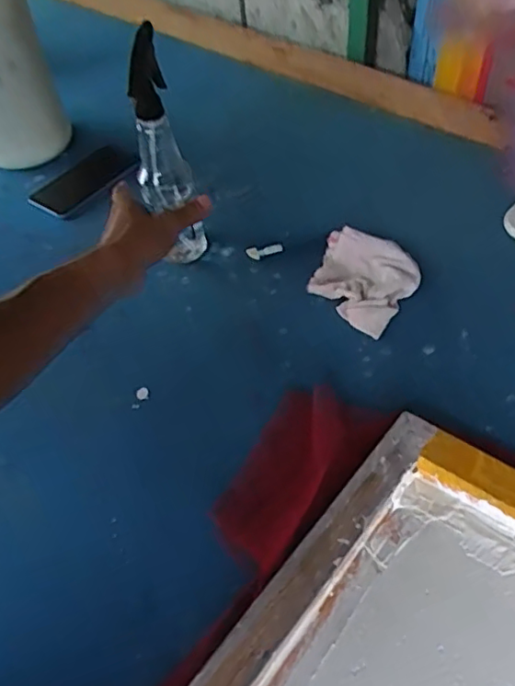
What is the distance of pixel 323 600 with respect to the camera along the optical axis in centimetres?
49.2

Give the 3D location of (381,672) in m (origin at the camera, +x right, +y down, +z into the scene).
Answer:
(0.104, 0.280, 0.447)

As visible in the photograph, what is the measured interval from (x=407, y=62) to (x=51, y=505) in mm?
1085

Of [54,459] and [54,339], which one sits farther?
[54,459]

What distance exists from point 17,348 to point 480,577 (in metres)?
0.445

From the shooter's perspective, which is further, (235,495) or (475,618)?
(235,495)

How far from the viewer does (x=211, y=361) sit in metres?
0.708

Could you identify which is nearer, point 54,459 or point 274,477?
point 274,477

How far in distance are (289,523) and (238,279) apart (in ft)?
1.242

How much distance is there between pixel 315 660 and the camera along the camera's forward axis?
0.456 m

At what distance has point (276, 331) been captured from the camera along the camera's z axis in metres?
0.732

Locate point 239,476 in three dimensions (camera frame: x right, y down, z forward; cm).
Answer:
(-1.8, 13.7, 57.7)

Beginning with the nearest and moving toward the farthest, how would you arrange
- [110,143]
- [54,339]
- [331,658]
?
[331,658], [54,339], [110,143]

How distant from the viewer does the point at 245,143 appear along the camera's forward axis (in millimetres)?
956

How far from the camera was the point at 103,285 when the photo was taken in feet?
1.815

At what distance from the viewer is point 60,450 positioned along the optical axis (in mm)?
649

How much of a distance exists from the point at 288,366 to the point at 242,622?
317 millimetres

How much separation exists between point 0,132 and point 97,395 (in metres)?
0.501

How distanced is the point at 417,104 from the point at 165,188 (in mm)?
588

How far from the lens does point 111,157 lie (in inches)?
38.11

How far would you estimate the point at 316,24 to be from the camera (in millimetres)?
1370

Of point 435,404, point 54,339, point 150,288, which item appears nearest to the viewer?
point 54,339

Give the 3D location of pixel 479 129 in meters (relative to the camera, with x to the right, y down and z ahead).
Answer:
(0.395, -0.366, 1.081)
